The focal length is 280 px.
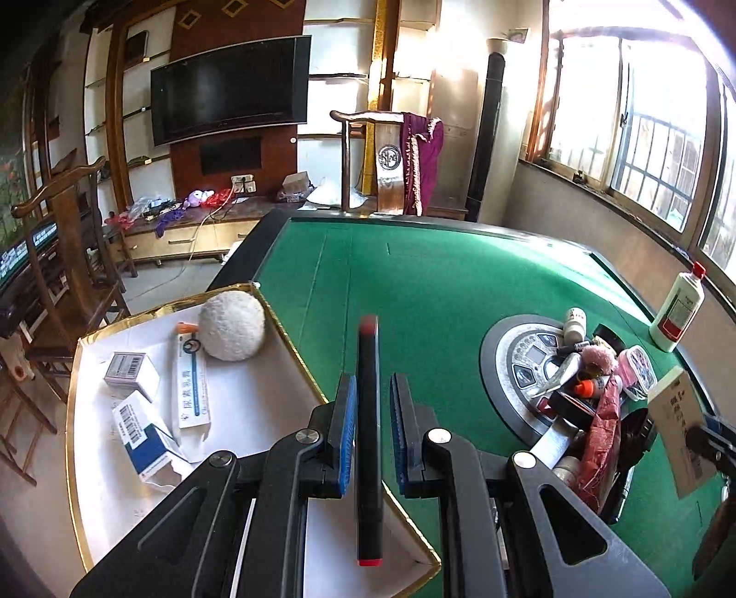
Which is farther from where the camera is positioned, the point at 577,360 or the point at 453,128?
the point at 453,128

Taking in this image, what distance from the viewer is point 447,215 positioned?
171.6 centimetres

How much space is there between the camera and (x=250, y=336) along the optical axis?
0.23m

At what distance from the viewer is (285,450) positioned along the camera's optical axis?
0.07 metres

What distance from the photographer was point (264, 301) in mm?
267

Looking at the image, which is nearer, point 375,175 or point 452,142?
point 375,175

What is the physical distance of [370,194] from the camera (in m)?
1.90

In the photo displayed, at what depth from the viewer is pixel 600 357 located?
243mm

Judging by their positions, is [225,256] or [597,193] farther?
[225,256]

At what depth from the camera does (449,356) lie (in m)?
0.30

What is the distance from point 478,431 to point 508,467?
0.18 meters

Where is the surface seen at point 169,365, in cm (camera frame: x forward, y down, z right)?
(22.6, 5.3, -19.7)

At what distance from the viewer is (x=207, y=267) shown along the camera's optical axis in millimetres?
1684

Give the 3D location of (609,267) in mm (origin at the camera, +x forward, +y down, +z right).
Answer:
(542, -120, 643)

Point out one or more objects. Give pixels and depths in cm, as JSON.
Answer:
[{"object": "white fuzzy ball", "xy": [232, 324], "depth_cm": 22.3}, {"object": "big green table", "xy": [460, 285], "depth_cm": 40.8}, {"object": "small grey box", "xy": [131, 375], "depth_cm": 17.4}, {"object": "round grey dial", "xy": [515, 364], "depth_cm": 29.1}, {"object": "long white tube box", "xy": [192, 382], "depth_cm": 20.7}]

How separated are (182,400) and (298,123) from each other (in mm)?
1932

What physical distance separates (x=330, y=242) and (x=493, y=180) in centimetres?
161.0
